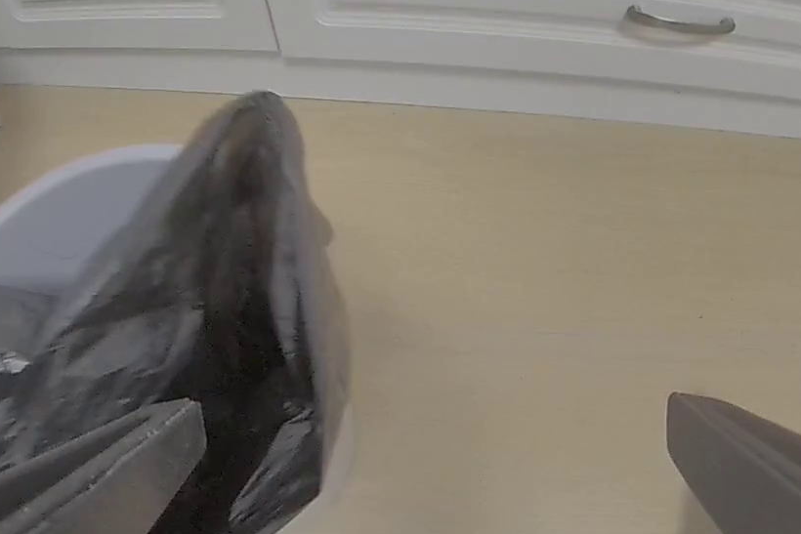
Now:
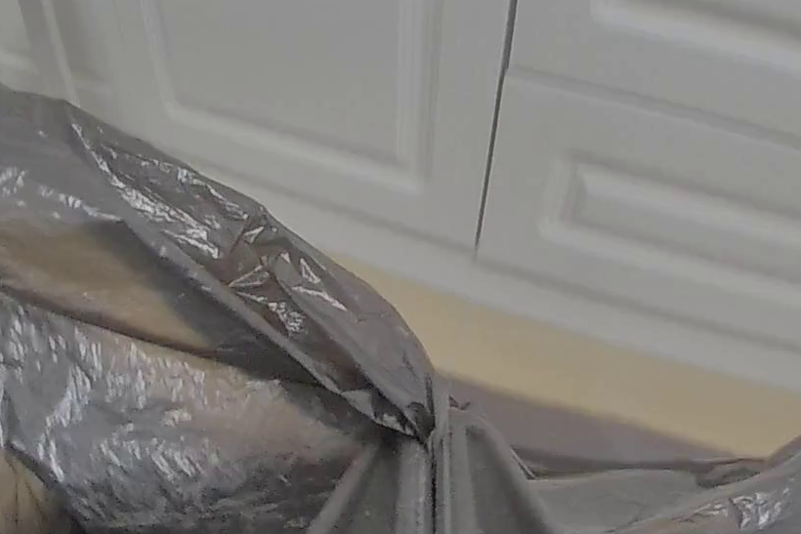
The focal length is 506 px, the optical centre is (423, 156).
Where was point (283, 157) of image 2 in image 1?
[114, 22]
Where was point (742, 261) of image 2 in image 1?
[481, 8]
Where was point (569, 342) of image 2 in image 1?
[382, 112]
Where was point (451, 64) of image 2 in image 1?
out of view
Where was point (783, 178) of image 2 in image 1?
out of view
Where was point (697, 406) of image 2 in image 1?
[495, 142]
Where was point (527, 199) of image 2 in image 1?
out of view
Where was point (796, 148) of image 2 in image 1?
out of view
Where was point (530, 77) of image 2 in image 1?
out of view
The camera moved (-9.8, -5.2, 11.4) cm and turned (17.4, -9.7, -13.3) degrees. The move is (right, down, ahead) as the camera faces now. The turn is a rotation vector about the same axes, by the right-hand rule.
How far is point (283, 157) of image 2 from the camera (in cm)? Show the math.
Same point in image 1: (114, 22)
Lens distortion: too large to triangulate
Depth ≈ 47.3 cm
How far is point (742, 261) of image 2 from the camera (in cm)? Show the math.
Same point in image 1: (481, 8)
Lens distortion: too large to triangulate
Depth ≈ 34.2 cm
